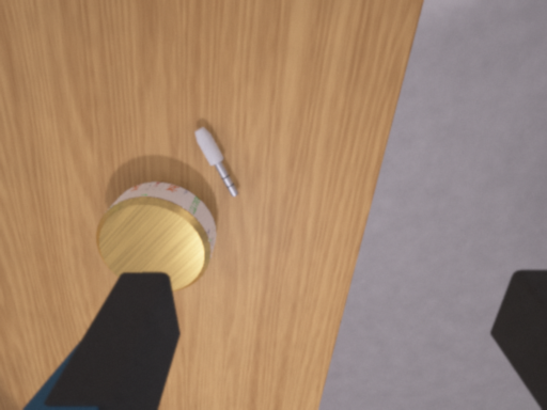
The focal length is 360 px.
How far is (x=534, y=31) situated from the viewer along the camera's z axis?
0.827m

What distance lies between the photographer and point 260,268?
312 mm

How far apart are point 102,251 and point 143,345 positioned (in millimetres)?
230

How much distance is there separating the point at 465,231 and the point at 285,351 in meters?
0.911

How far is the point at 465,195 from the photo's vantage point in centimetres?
101.8

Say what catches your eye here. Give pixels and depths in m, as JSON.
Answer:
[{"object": "plug", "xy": [215, 158], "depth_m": 0.255}, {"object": "can", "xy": [157, 233], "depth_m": 0.256}]

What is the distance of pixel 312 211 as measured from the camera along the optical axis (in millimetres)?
286

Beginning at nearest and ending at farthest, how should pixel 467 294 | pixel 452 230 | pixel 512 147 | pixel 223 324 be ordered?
1. pixel 223 324
2. pixel 512 147
3. pixel 452 230
4. pixel 467 294

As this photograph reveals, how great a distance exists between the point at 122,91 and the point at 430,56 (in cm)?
82.3

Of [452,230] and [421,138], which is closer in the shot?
[421,138]

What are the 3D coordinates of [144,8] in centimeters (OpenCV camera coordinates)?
(-8.0, -12.3, 22.3)

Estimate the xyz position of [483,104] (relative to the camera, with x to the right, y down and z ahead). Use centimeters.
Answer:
(53.1, -25.5, 90.3)

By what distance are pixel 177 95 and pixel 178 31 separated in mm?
40

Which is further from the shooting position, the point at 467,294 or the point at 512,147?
the point at 467,294

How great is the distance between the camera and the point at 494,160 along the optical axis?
0.970 meters

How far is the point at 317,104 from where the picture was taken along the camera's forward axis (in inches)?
9.75

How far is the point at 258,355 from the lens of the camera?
1.183ft

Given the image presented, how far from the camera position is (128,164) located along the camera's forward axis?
0.270m
